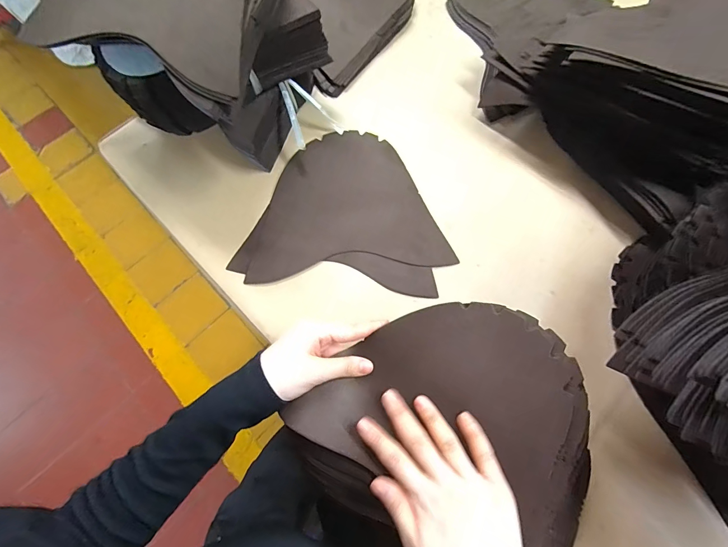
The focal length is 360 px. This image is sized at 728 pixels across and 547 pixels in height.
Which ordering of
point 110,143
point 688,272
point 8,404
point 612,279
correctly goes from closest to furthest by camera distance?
1. point 688,272
2. point 612,279
3. point 110,143
4. point 8,404

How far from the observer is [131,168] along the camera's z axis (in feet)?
1.719

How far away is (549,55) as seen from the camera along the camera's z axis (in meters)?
0.404

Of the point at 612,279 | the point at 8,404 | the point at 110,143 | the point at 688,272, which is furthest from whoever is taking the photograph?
the point at 8,404

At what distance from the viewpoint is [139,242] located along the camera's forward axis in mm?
1302

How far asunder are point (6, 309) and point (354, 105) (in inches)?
58.38

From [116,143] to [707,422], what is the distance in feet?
2.415

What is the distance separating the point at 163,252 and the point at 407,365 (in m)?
1.210

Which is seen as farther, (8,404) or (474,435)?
(8,404)

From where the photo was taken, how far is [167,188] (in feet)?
1.690

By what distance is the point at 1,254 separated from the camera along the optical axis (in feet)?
4.285

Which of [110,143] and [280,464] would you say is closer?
[280,464]

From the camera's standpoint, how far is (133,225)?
1334 mm

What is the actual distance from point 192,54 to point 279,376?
0.333 meters

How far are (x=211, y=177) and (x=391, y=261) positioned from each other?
0.288m

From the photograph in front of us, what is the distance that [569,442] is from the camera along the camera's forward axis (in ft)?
0.998

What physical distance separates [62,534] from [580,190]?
2.109ft

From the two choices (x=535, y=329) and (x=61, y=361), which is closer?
(x=535, y=329)

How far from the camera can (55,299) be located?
1266 millimetres

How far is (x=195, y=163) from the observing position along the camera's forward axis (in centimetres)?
53.0

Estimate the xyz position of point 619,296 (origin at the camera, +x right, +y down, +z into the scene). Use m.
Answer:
(0.293, 0.027, 0.409)

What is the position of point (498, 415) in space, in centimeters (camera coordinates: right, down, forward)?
(12.0, 12.6, 31.6)

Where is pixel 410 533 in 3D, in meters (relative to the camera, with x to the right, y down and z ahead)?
(0.037, 0.207, 0.284)
